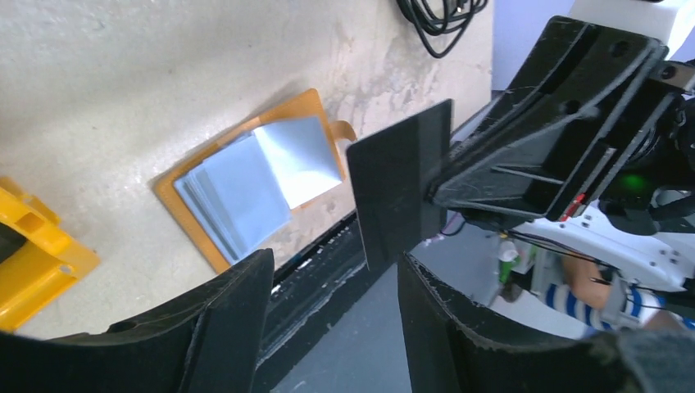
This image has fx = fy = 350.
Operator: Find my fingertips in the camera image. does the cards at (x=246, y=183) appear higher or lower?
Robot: higher
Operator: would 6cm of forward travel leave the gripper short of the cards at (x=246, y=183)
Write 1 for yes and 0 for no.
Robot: 1
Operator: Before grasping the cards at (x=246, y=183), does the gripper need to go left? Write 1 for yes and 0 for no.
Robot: 1
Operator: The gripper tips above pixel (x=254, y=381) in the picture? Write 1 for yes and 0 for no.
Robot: 1
